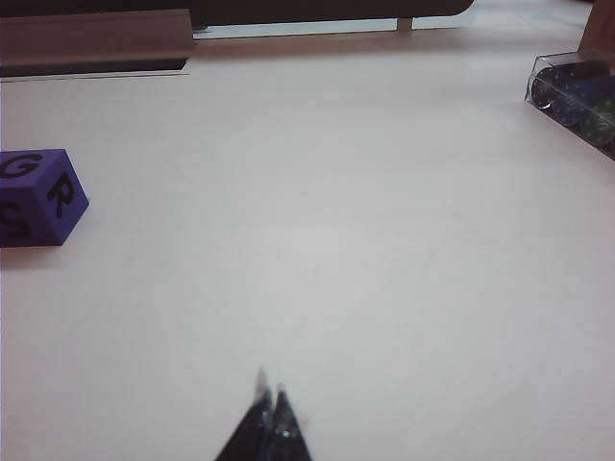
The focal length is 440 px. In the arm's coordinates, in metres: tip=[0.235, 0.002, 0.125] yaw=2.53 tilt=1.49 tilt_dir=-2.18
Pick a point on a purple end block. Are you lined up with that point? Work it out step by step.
Purple end block: pixel (43, 202)
Where the gripper would land if lowered vertically: below the image
Gap right in the image ~ -0.177 m
Gap up in the image ~ 0.188 m
Image right, in the arm's axes = (cos(yaw), sin(yaw)) = (cos(2.53), sin(2.53)) = (-0.819, 0.574)
Image up, in the arm's axes = (-sin(yaw), cos(yaw)) = (-0.574, -0.819)
Move = gap right * image right + gap up * image up = -0.177 * (-0.819, 0.574) + 0.188 * (-0.574, -0.819) = (0.037, -0.256) m
New position = tip + move = (0.235, 0.002) + (0.037, -0.256) = (0.272, -0.254) m
Length of the move = sqrt(0.037**2 + (-0.256)**2) = 0.259 m
Lined up (within 0.02 m)? 0.259 >= 0.02, so no
